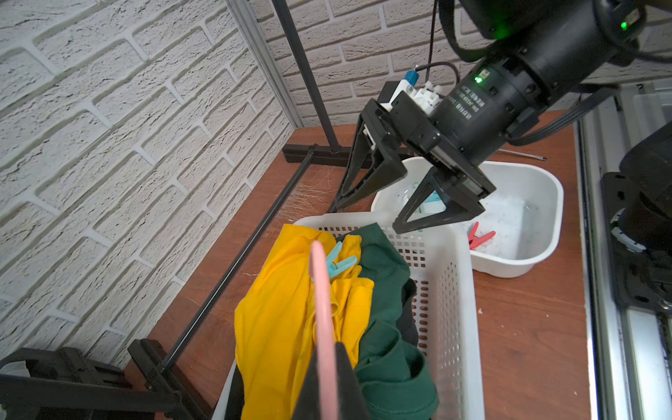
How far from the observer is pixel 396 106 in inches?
7.84

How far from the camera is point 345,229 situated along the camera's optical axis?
382 millimetres

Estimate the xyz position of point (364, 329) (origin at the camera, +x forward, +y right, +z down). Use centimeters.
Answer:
(23.6, 3.3, 10.6)

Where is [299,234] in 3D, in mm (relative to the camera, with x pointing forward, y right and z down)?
(360, -49, 25)

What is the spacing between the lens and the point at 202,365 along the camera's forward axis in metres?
0.43

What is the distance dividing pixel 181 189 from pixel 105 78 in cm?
23.3

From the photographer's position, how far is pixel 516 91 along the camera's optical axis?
0.534ft

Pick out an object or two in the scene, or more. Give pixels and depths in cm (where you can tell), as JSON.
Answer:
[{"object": "teal peg", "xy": [335, 268], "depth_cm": 30.4}, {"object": "yellow shirt", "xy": [276, 308], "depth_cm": 28.8}, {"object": "pink hanger", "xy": [322, 290]}, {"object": "basket", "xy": [447, 290], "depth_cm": 29.9}]

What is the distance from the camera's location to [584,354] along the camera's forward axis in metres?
0.27

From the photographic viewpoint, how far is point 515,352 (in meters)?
0.29

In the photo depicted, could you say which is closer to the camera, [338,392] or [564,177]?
[338,392]

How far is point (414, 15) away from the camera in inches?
19.33

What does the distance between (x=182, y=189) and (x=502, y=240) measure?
0.67 m

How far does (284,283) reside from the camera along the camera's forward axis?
30.4 cm

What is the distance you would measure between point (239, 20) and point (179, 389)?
802mm

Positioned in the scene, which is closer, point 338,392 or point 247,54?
point 338,392

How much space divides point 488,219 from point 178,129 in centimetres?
67.2
